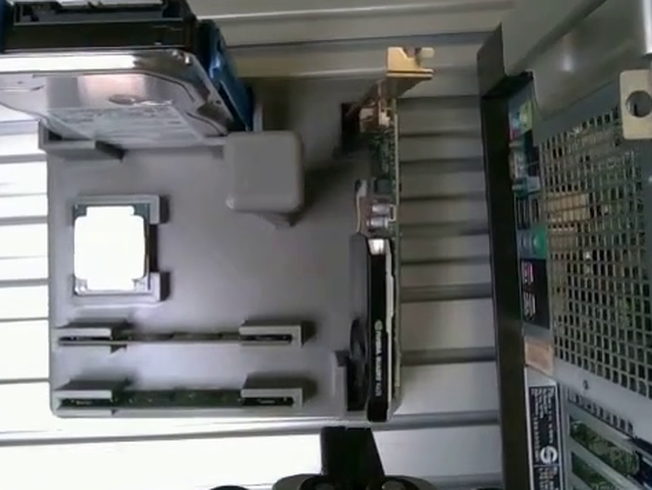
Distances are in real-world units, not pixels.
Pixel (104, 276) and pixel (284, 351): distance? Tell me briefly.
About 11.8 cm.

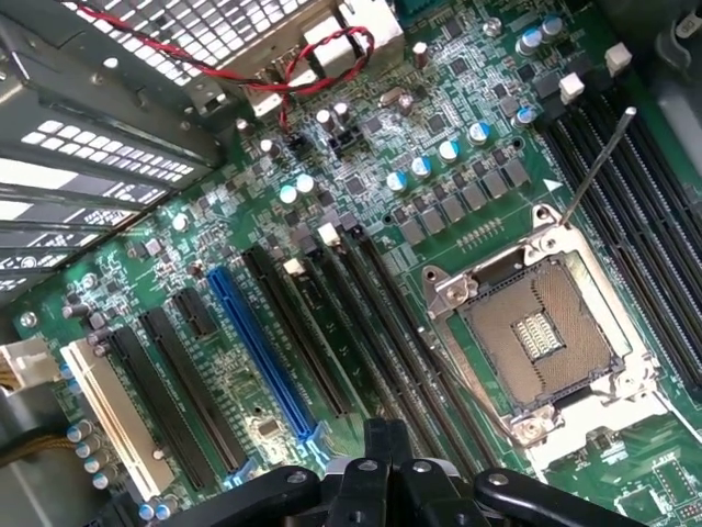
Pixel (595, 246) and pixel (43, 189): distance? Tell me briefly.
About 22.2 cm.

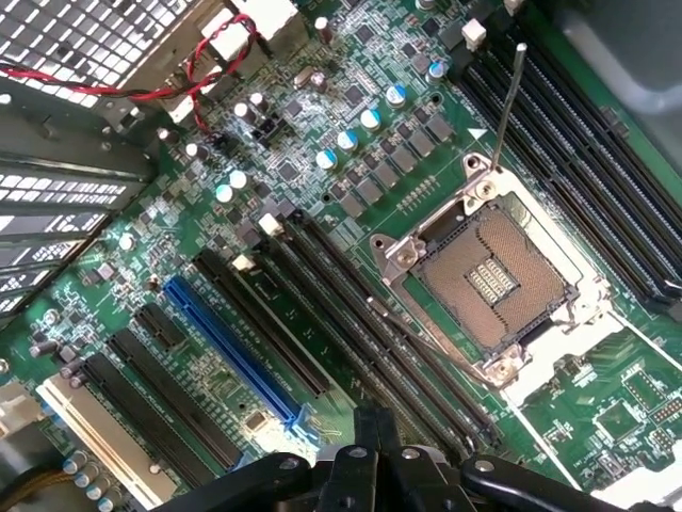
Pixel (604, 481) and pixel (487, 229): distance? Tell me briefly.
About 13.8 cm.

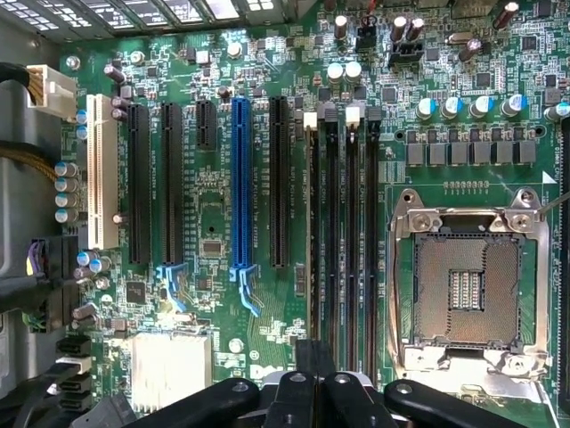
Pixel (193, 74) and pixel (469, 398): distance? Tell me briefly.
About 23.0 cm.

